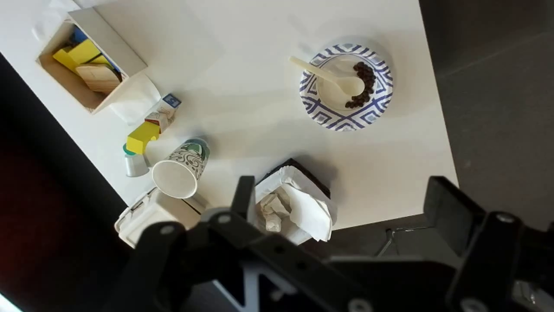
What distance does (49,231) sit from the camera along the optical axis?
106.8 centimetres

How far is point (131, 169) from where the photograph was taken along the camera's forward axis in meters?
0.692

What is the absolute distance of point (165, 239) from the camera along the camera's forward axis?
102 millimetres

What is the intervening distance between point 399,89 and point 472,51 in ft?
2.634

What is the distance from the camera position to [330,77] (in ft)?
1.717

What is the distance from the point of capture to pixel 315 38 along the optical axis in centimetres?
52.1

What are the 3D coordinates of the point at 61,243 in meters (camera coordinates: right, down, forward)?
(-0.749, 0.297, 1.092)

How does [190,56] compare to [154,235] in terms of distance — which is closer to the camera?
[154,235]

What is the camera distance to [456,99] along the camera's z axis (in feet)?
4.029

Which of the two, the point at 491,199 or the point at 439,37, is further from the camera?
the point at 491,199

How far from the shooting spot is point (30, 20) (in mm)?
595

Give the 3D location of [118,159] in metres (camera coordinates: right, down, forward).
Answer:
(-0.379, 0.005, 0.748)

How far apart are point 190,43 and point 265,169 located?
289mm

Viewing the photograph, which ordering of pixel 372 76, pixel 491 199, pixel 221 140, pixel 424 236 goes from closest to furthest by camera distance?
pixel 372 76
pixel 221 140
pixel 491 199
pixel 424 236

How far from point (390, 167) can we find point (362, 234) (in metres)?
1.188

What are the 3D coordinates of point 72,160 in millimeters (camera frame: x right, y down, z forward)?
(-717, 12, 1105)

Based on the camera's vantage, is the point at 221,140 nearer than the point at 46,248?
Yes

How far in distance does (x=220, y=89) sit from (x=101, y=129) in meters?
0.311

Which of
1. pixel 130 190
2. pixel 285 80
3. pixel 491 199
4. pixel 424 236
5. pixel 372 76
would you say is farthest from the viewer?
pixel 424 236

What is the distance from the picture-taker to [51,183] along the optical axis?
3.686ft

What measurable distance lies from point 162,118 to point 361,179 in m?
0.413

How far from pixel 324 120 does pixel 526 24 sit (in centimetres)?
96.5

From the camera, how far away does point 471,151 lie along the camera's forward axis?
133.4 centimetres
